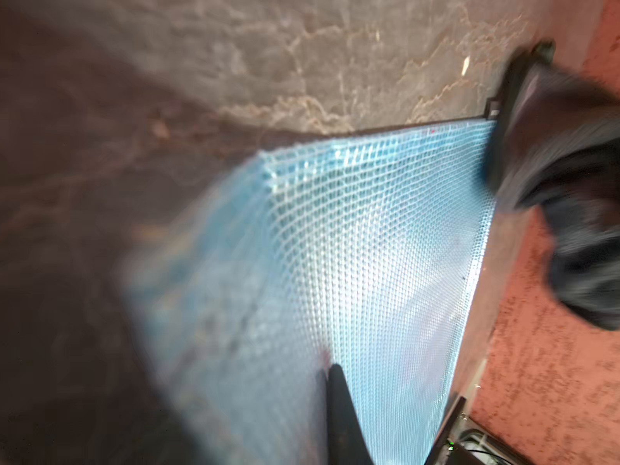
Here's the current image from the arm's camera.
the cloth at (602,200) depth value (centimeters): 16.9
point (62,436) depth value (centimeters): 4.7
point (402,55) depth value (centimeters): 7.8
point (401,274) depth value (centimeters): 12.0
